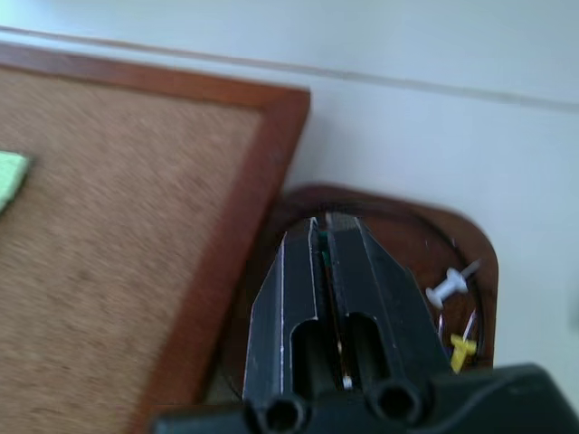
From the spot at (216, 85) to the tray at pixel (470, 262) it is 5.8 in.
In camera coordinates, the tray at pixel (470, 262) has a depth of 5.7 in.
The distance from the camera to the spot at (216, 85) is 7.3 in.
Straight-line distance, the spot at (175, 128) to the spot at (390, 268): 5.4 in.
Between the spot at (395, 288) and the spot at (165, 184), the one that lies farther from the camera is the spot at (165, 184).
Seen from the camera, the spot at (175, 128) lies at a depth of 6.8 in.
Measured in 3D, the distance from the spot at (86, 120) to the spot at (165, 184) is 2.4 in.
